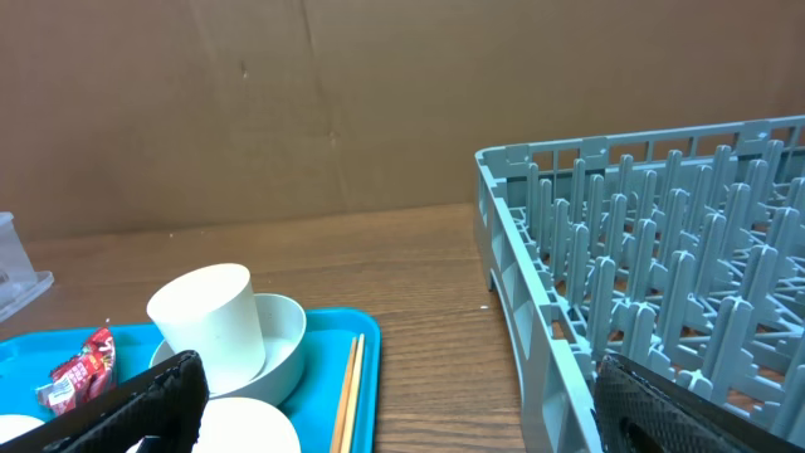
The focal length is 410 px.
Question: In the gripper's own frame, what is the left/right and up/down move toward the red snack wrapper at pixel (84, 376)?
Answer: Move 25.7 cm to the left and 17.8 cm down.

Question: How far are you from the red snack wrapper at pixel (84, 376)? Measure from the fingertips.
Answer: 35.8 cm in a straight line.

